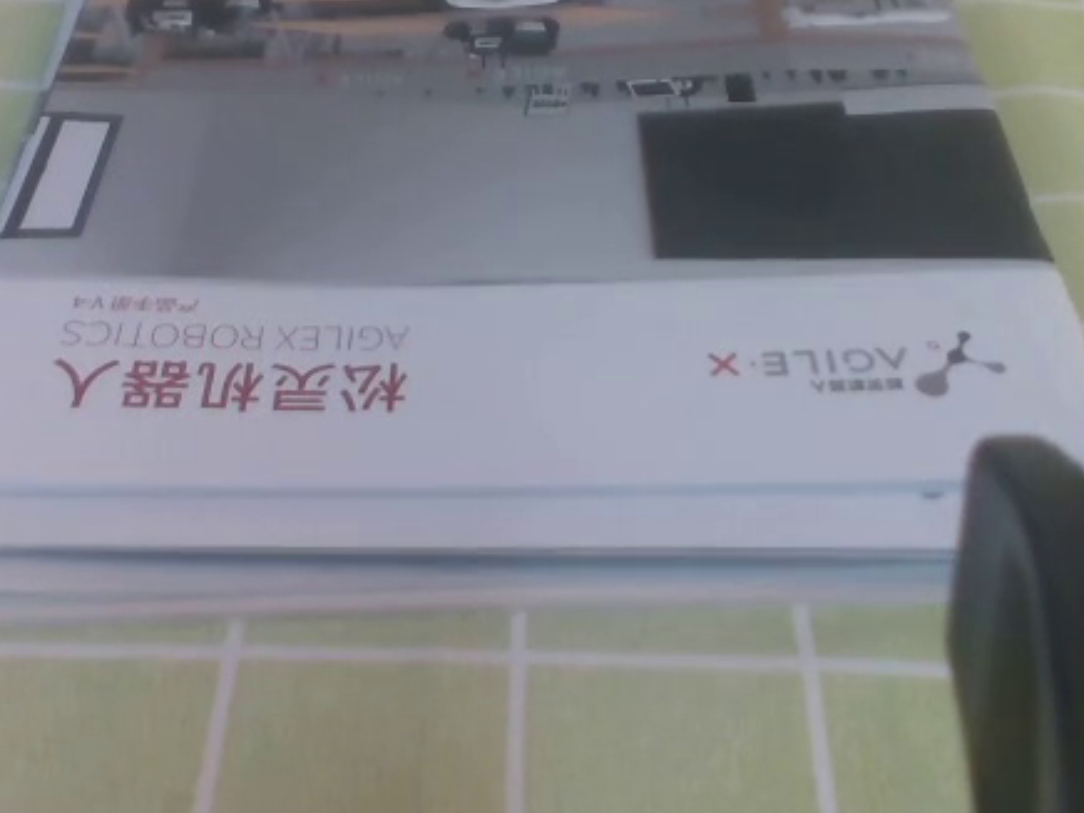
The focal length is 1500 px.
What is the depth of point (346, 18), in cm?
36.4
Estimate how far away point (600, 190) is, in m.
0.316
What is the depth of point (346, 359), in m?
0.281
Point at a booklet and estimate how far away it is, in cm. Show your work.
Location: (513, 185)
Endpoints: (9, 191), (1013, 163)
Span in pixels = √((1013 - 9)² + (191 - 163)²) = 1004 px
Physical span ≈ 21.0 cm
Distance from the camera = focal length · physical span / span in pixels = 1500 · 21.0 / 1004 = 31.4 cm
